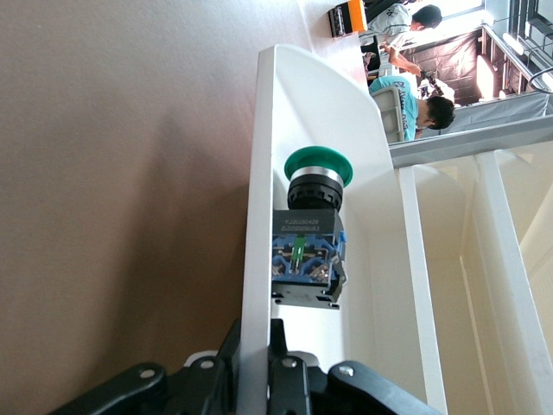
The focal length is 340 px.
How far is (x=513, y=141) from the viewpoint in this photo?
28.1 centimetres

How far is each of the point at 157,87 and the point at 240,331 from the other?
0.599ft

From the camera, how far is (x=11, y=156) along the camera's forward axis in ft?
0.49

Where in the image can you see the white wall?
(275,173)

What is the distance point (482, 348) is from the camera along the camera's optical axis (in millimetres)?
458

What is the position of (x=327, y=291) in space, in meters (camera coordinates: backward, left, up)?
(-0.163, -0.023, -0.039)

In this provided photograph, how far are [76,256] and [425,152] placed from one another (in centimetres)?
28.4

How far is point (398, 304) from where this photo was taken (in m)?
0.34

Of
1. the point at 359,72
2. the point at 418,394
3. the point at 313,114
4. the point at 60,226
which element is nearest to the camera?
the point at 60,226

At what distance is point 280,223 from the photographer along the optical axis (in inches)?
7.05

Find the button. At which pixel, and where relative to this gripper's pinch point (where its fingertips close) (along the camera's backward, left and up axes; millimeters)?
(309, 238), offset (-6, -26, 49)

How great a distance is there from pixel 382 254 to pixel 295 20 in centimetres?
42.6

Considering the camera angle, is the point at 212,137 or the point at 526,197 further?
the point at 526,197

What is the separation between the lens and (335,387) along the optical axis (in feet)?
0.34

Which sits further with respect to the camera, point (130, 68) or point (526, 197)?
point (526, 197)

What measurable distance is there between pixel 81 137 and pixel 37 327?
0.318ft

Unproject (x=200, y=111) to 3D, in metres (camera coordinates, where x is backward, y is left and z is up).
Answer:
(-0.282, 0.067, 0.085)

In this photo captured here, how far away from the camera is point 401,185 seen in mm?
308

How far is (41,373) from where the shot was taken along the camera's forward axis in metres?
0.15
